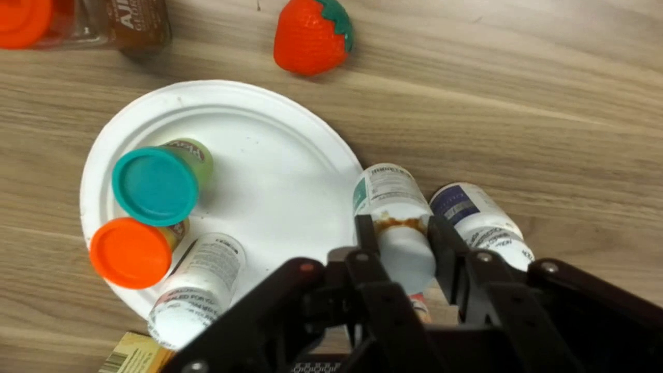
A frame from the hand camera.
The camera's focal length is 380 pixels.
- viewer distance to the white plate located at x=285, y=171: 28.0 centimetres
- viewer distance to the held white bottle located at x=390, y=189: 19.2 centimetres
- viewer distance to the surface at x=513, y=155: 27.4 centimetres
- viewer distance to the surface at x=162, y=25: 23.8 centimetres
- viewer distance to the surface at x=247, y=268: 31.3 centimetres
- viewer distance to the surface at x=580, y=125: 26.4 centimetres
